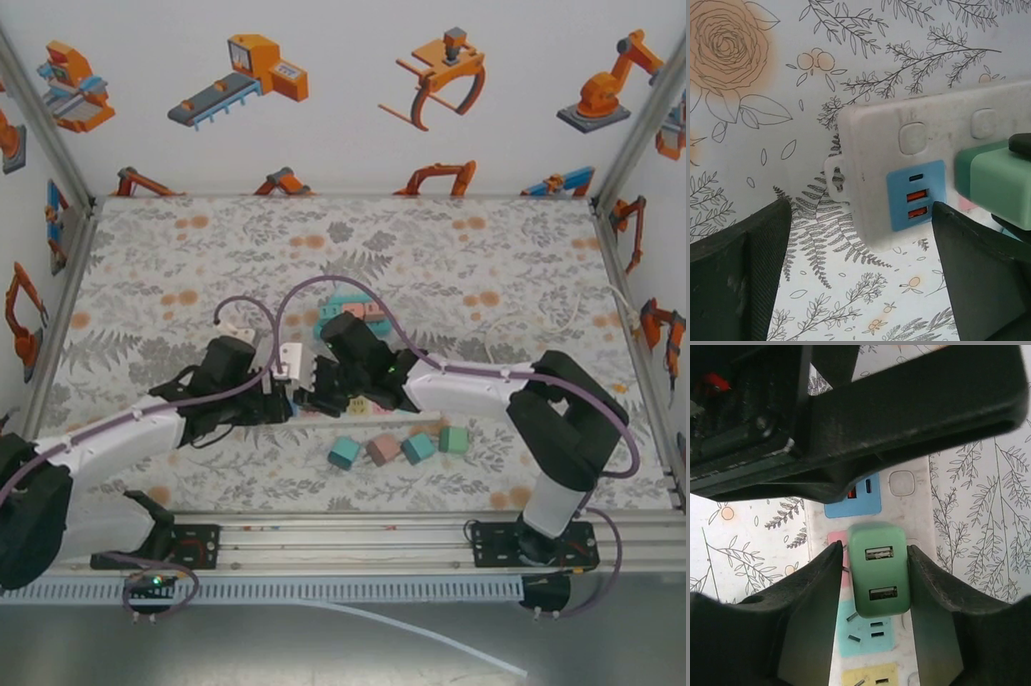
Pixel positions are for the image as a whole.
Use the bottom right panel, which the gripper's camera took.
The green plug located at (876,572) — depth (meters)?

0.122

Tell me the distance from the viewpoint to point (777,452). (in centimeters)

6.9

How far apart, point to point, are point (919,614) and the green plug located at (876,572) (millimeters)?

31

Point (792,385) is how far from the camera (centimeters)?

7.3

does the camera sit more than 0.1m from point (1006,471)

yes

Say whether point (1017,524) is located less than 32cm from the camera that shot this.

yes

